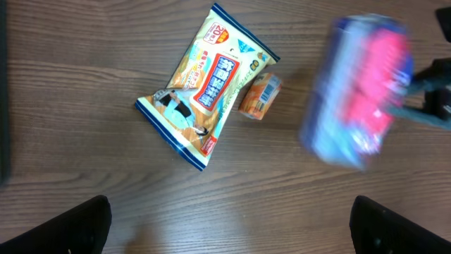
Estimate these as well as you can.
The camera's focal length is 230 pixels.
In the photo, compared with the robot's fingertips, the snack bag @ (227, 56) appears higher.
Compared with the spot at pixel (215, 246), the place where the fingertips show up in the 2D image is higher.
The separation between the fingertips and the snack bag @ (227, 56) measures 28.6 centimetres.
